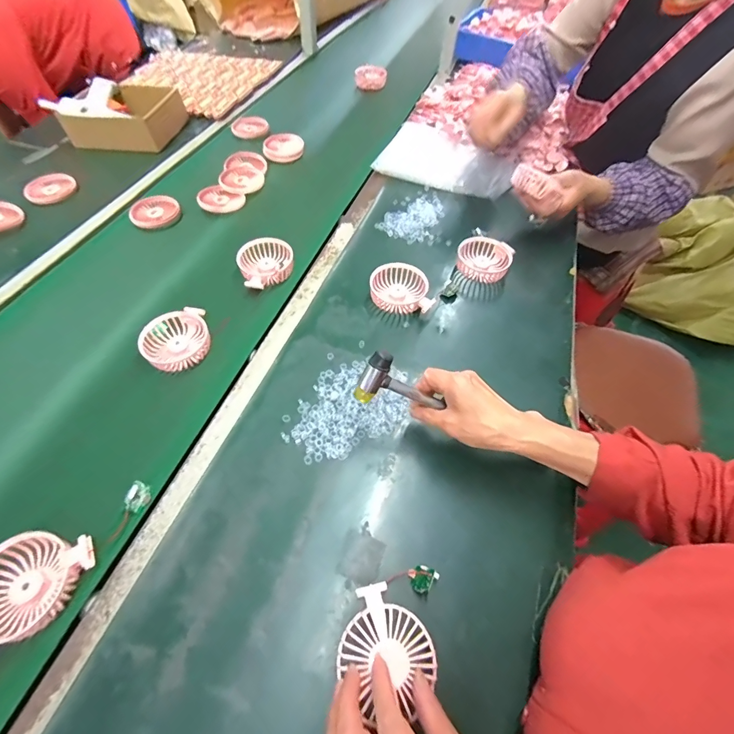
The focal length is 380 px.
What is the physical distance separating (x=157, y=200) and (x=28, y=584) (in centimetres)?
63.6

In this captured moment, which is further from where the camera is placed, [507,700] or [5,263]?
[5,263]

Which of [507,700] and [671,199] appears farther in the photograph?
[671,199]

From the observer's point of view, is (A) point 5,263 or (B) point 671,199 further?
(B) point 671,199

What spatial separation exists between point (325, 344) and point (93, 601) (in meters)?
0.38

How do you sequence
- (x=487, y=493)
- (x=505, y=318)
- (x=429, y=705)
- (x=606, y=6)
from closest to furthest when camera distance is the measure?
(x=429, y=705) < (x=487, y=493) < (x=505, y=318) < (x=606, y=6)

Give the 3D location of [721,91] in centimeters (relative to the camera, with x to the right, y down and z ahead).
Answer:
(53.9, -41.9, 58.0)

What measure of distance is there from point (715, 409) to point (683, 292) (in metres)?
0.46

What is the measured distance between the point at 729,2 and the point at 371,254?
2.164ft

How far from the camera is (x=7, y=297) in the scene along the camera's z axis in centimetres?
59.1

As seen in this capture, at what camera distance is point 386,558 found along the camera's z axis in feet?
1.31

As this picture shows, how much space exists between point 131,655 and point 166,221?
0.68 meters

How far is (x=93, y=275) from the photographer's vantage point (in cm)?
66.7

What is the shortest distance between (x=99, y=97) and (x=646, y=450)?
1.18 metres

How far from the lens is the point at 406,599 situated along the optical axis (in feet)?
1.22

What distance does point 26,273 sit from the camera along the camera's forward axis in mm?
616

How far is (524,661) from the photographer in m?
0.35

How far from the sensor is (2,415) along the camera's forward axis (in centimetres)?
55.4

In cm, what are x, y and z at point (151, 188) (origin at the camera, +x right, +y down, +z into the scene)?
(-43.1, -35.9, 76.5)

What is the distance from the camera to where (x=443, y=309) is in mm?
599

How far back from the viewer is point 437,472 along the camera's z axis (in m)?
0.46

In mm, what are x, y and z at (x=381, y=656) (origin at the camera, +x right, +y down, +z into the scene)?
(12, 244, 321)

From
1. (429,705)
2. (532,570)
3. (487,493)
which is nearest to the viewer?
(429,705)
